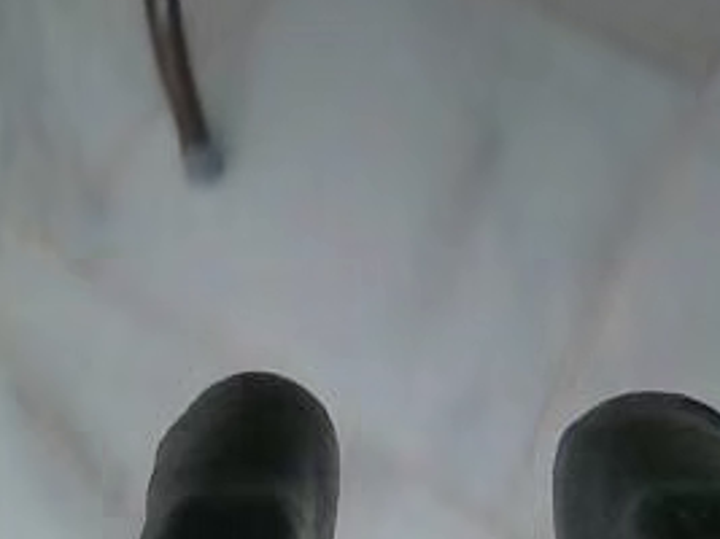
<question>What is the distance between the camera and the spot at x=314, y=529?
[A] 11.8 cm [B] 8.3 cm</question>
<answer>B</answer>
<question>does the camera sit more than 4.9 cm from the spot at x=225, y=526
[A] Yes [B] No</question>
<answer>A</answer>
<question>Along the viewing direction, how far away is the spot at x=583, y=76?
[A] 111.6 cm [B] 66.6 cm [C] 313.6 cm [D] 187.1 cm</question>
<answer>B</answer>
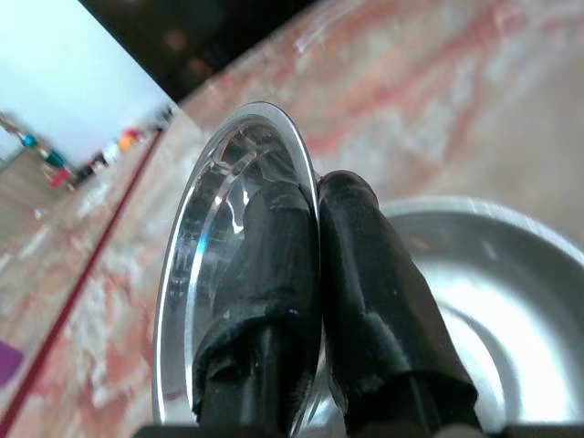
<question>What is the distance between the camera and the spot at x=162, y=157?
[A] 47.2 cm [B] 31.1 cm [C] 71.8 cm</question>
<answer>C</answer>
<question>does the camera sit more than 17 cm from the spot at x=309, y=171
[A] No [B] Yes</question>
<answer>A</answer>
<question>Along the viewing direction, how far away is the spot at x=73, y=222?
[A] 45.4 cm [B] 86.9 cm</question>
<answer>B</answer>
